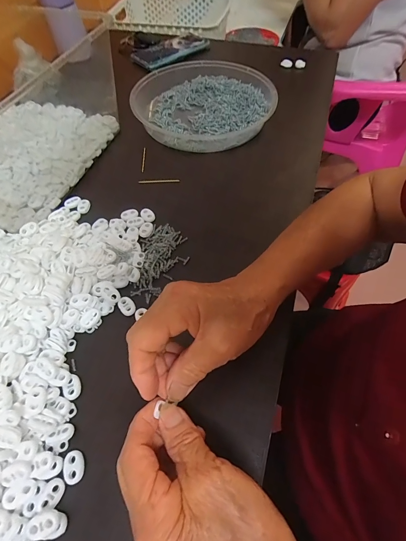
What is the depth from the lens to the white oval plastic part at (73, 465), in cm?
22.8
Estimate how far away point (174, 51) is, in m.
0.614
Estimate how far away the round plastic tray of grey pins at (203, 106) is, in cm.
48.3
